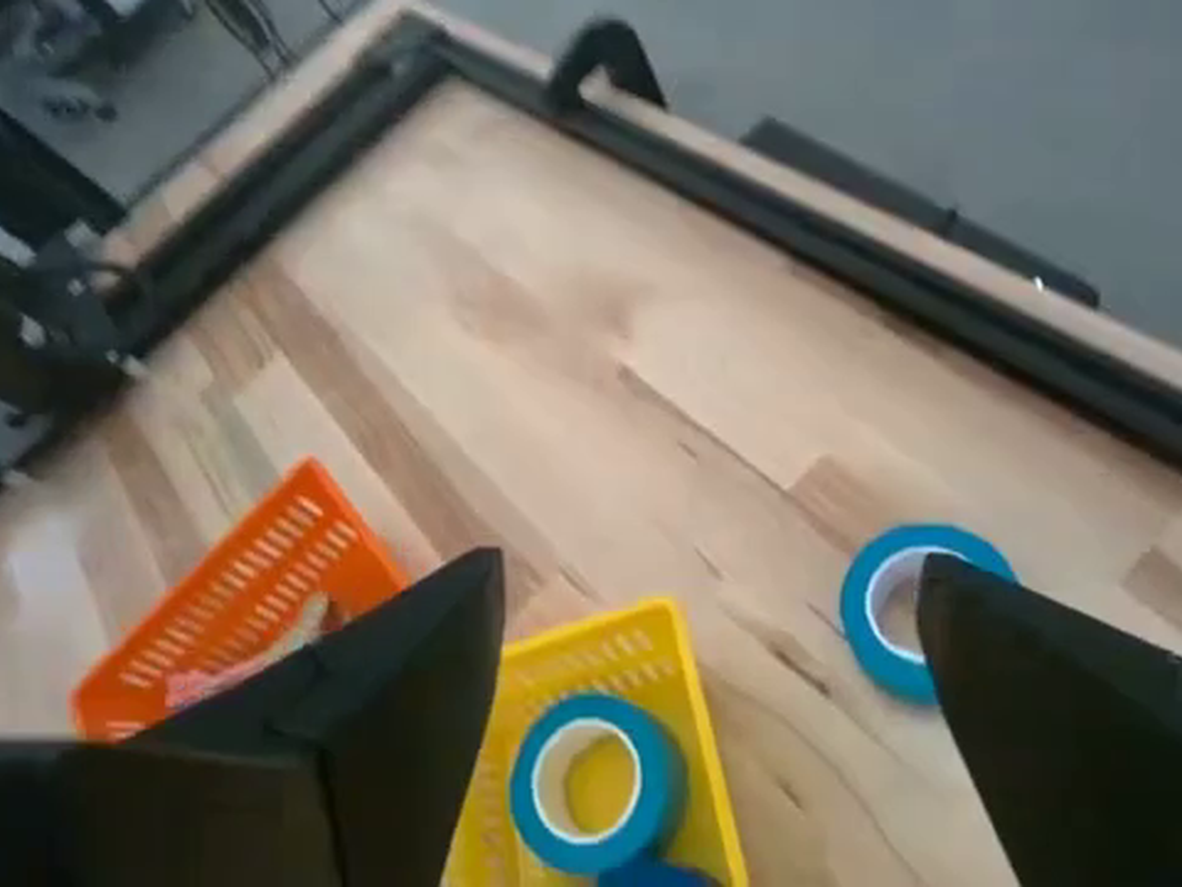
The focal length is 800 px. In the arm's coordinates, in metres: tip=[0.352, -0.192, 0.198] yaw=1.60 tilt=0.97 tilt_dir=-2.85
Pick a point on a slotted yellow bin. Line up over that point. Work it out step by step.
Slotted yellow bin: at (619, 654)
Going straight down, the gripper lands at: (883, 804)
Gap right in the picture ~ -0.084 m
Gap up in the picture ~ 0.049 m
Picture right, in the arm's axes = (cos(yaw), sin(yaw)) = (cos(1.60), sin(1.60)) = (-0.029, 1.000)
Picture up, in the arm's axes = (-sin(yaw), cos(yaw)) = (-1.000, -0.029)
Move = gap right * picture right + gap up * picture up = -0.084 * (-0.029, 1.000) + 0.049 * (-1.000, -0.029) = (-0.047, -0.085) m
New position = tip + move = (0.352, -0.192) + (-0.047, -0.085) = (0.305, -0.277) m
Length of the move = sqrt((-0.047)**2 + (-0.085)**2) = 0.097 m
Lined up before the move (within 0.02 m)? 0.097 >= 0.02, so no
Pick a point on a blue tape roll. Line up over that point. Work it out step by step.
Blue tape roll: at (584, 718)
Going straight down, the gripper lands at: (883, 804)
Gap right in the picture ~ -0.100 m
Gap up in the picture ~ 0.030 m
Picture right, in the arm's axes = (cos(yaw), sin(yaw)) = (cos(1.60), sin(1.60)) = (-0.029, 1.000)
Picture up, in the arm's axes = (-sin(yaw), cos(yaw)) = (-1.000, -0.029)
Move = gap right * picture right + gap up * picture up = -0.100 * (-0.029, 1.000) + 0.030 * (-1.000, -0.029) = (-0.027, -0.101) m
New position = tip + move = (0.352, -0.192) + (-0.027, -0.101) = (0.325, -0.293) m
Length of the move = sqrt((-0.027)**2 + (-0.101)**2) = 0.105 m
Lined up before the move (within 0.02 m)? 0.105 >= 0.02, so no
